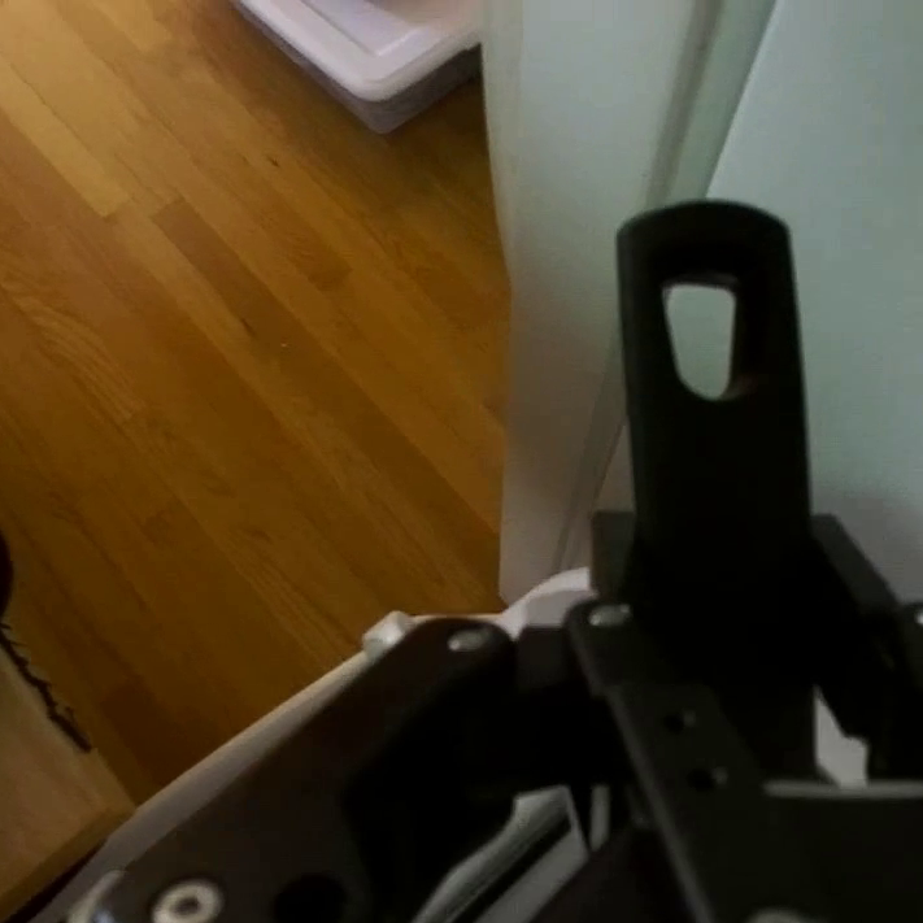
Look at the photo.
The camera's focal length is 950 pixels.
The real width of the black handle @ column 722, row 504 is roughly 0.028 m.
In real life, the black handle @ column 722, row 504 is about 0.059 m long.
